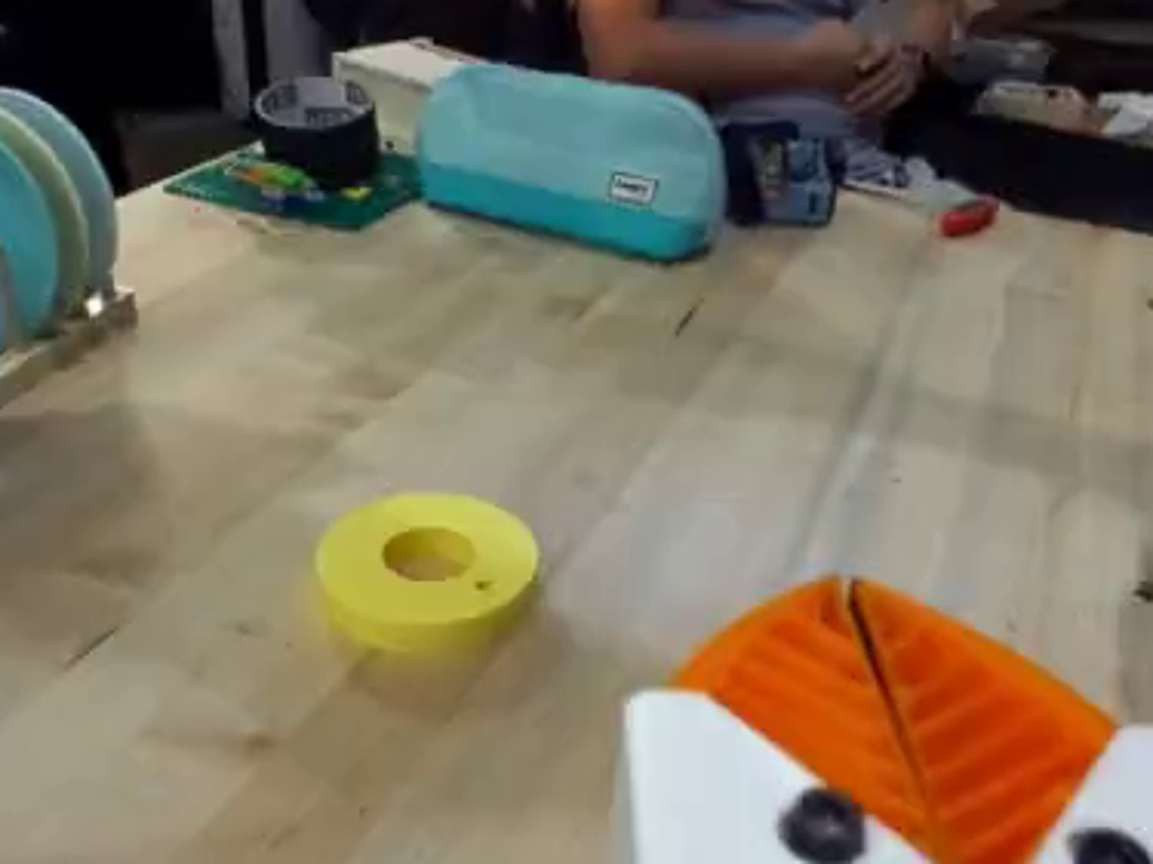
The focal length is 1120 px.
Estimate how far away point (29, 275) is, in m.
0.560
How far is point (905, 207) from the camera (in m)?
0.889
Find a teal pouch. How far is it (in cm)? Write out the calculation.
Location: (576, 158)
Edges: (554, 231), (591, 82)
Apparent size = √((591 − 554)² + (231 − 82)²) = 154 px
Real size ≈ 10.1 cm
Distance from the camera = focal length × real size / apparent size = 1120 × 10.1 / 154 = 73.5 cm
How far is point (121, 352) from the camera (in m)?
0.614
